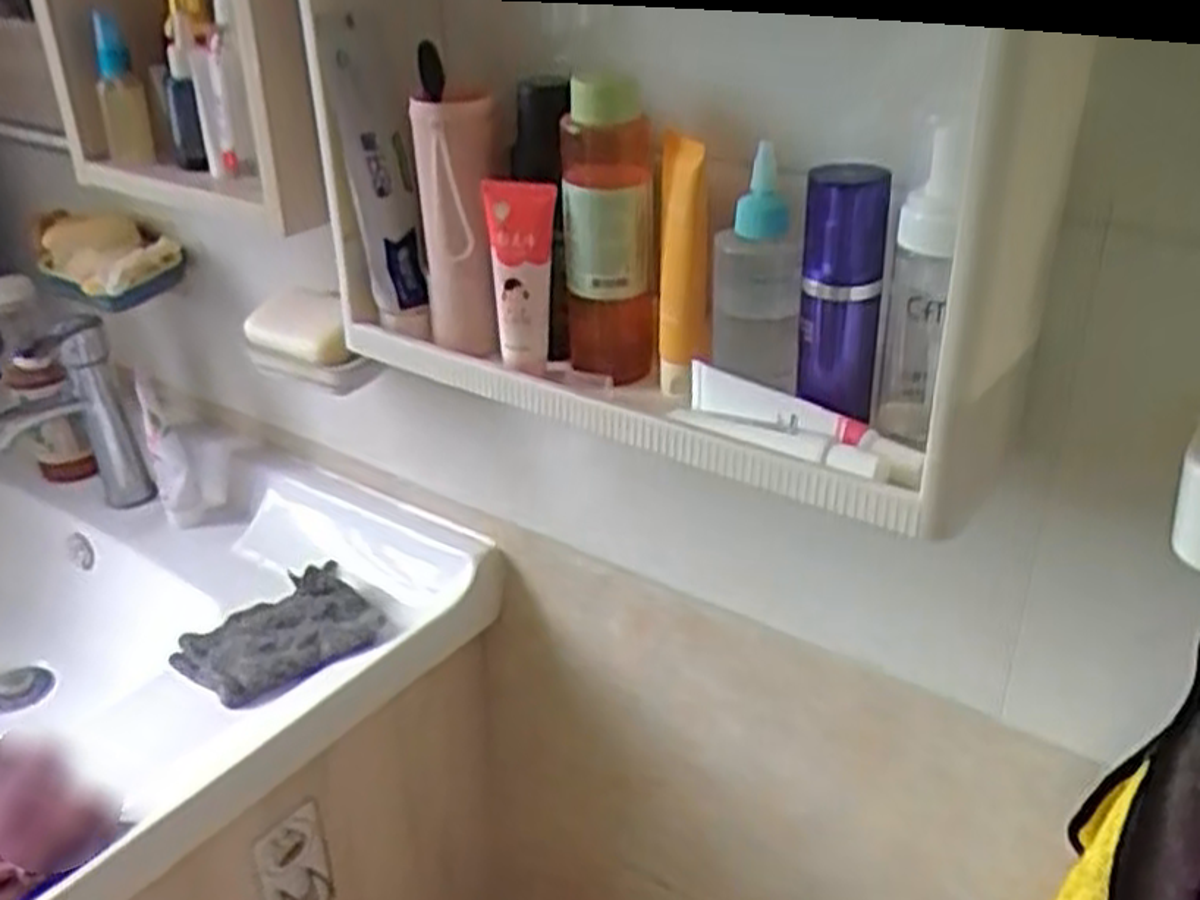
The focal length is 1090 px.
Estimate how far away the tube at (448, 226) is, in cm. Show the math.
Edge pixels: (451, 99), (455, 352)
Actual size ≈ 15.5 cm
Size in pixels = √((455 − 451)² + (352 − 99)²) = 253 px
Distance = focal length × actual size ÷ size in pixels = 1090 × 15.5 ÷ 253 = 66.8 cm
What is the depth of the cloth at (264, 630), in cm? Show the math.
Edge pixels: (190, 681), (362, 595)
Actual size ≈ 14.8 cm
Size in pixels = √((362 − 190)² + (681 − 595)²) = 192 px
Distance = focal length × actual size ÷ size in pixels = 1090 × 14.8 ÷ 192 = 84.0 cm
